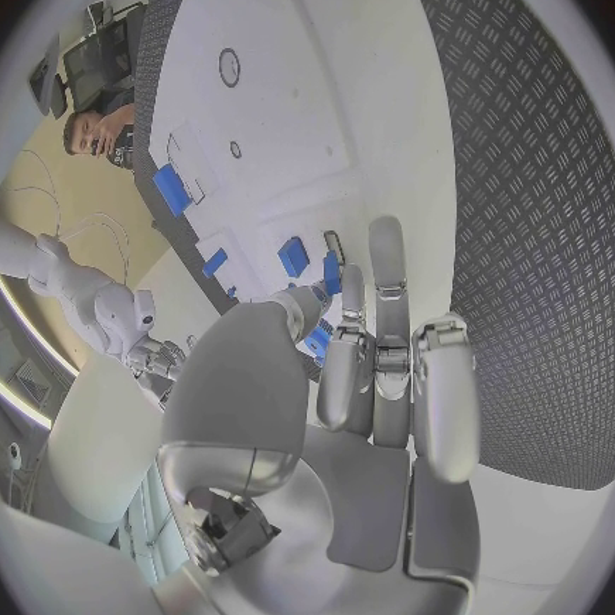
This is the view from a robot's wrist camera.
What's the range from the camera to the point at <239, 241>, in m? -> Estimated at 0.222 m.
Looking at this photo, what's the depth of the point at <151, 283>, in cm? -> Its depth is about 137.0 cm.
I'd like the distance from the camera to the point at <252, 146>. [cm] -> I'd estimate 11.8 cm.
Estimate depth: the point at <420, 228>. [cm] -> 9.3 cm or so.
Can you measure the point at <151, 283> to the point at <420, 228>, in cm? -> I'd say 192.1 cm.
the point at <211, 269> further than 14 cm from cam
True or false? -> True.
